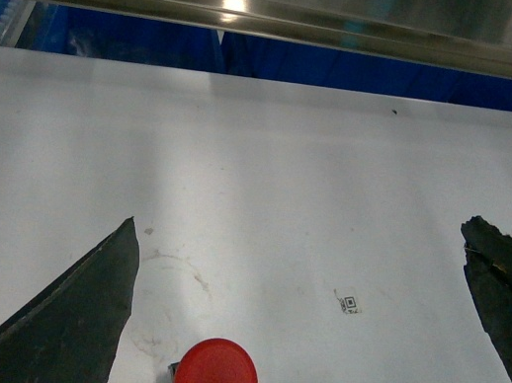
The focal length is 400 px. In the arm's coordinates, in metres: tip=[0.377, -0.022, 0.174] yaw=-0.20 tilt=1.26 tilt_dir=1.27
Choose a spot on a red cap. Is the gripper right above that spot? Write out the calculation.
Red cap: pixel (215, 360)
Where the gripper would land: (212, 358)
Offset right in the picture ≈ 0.001 m
Offset up in the picture ≈ -0.001 m
Picture right, in the arm's axes = (cos(yaw), sin(yaw)) = (cos(-0.20), sin(-0.20)) = (0.980, -0.199)
Picture up, in the arm's axes = (-sin(yaw), cos(yaw)) = (0.199, 0.980)
Move = offset right × picture right + offset up × picture up = 0.001 × (0.980, -0.199) + (-0.001) × (0.199, 0.980) = (0.001, -0.001) m
Target = tip + move = (0.377, -0.022) + (0.001, -0.001) = (0.378, -0.023) m
Distance to move = √(0.001² + (-0.001)²) = 0.001 m
Lined up (within 0.02 m)? 0.001 < 0.02, so yes
